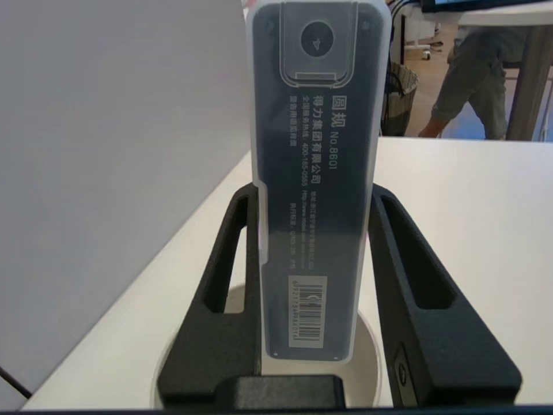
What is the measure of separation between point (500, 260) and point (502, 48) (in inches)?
48.39

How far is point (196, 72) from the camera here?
36.3 cm

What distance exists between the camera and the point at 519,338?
24.0 centimetres

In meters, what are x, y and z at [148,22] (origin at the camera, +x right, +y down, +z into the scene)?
(-0.102, -0.148, 0.295)

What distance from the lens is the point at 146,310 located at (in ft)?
0.994

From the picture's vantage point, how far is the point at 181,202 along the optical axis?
375 millimetres

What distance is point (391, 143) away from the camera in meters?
0.442

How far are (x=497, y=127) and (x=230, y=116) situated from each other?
4.337 feet

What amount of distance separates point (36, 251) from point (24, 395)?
3.90 inches

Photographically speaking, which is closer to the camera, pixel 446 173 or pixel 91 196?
pixel 91 196

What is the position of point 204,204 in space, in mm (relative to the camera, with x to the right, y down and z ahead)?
(-79, -3, 408)

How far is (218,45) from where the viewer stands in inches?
15.30

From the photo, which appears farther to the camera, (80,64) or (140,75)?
(140,75)

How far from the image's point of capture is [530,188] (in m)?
0.343

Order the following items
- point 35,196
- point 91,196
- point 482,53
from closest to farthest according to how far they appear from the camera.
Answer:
1. point 35,196
2. point 91,196
3. point 482,53

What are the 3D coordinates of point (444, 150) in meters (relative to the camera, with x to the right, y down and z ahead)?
(0.188, -0.063, 0.413)

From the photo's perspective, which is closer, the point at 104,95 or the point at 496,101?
the point at 104,95

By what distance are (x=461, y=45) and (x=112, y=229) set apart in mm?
1408

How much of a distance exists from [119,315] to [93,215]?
0.085 metres

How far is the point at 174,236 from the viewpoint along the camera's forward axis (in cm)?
37.3

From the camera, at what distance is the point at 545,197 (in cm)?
33.0

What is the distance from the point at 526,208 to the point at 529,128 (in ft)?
4.003

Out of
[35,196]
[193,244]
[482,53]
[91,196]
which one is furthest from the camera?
[482,53]
